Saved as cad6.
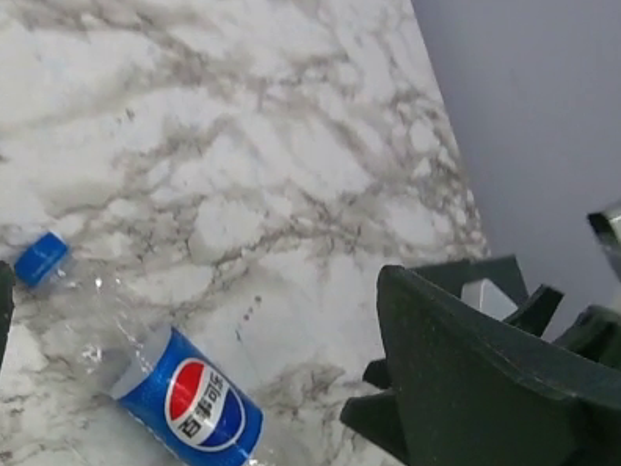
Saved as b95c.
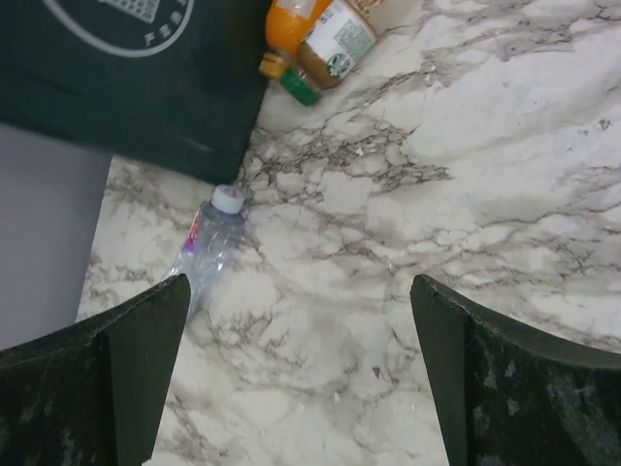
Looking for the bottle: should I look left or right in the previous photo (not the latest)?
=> left
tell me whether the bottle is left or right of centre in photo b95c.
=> left
